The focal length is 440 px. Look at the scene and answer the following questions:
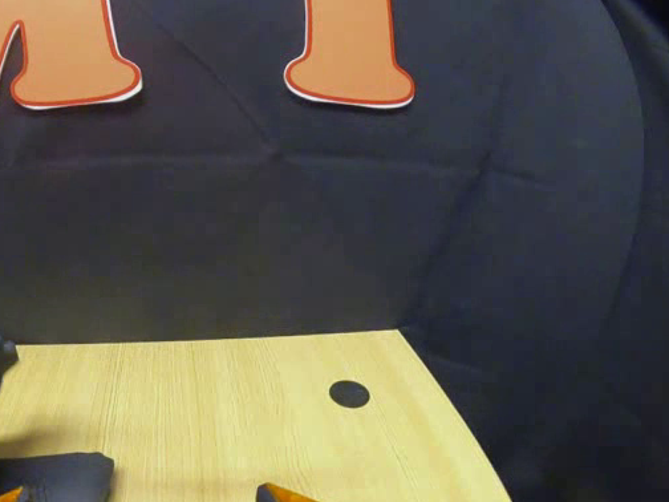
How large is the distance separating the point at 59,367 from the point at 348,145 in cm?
51.0

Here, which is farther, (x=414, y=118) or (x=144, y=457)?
(x=414, y=118)

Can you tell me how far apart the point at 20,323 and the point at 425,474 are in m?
0.601

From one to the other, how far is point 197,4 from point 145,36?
2.85 inches

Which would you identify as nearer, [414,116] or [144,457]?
[144,457]

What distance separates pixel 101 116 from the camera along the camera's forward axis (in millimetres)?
406

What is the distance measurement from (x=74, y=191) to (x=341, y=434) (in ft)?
1.494

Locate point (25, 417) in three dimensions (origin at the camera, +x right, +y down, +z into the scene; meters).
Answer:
(-0.353, 0.226, 0.369)

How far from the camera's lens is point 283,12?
416 mm

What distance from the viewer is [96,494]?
0.264 metres

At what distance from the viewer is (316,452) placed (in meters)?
0.424

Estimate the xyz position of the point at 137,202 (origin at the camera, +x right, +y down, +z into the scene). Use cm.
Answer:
(-22.7, -7.0, 46.4)

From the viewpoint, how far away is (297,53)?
0.443 metres

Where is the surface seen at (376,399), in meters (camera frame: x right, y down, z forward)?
(0.066, 0.207, 0.527)

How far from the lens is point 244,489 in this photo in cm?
35.7

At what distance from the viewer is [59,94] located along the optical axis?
37.8 cm

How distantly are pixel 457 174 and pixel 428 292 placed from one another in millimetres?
201

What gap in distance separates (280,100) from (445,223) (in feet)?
0.939

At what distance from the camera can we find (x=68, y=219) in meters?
0.446

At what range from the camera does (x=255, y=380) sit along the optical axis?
20.53 inches

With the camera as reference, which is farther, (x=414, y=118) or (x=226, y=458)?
(x=414, y=118)
